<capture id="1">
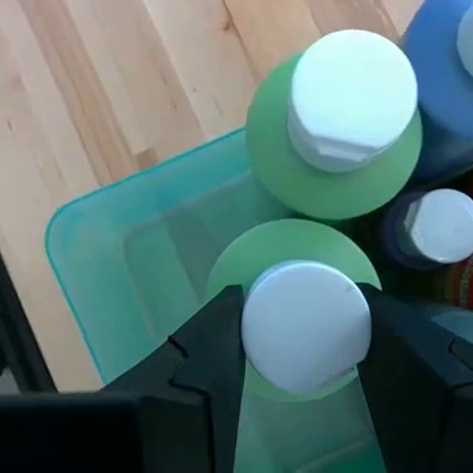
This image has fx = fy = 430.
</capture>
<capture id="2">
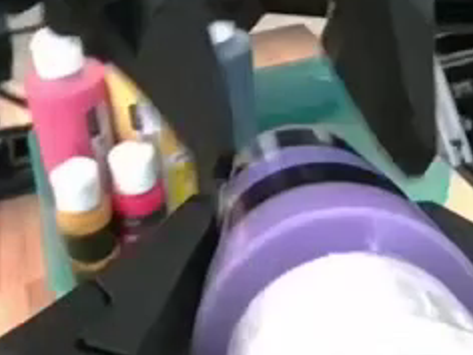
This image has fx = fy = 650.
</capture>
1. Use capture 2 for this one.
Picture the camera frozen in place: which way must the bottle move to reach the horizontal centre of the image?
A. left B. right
B. right
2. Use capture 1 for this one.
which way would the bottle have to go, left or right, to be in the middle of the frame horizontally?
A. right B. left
B. left
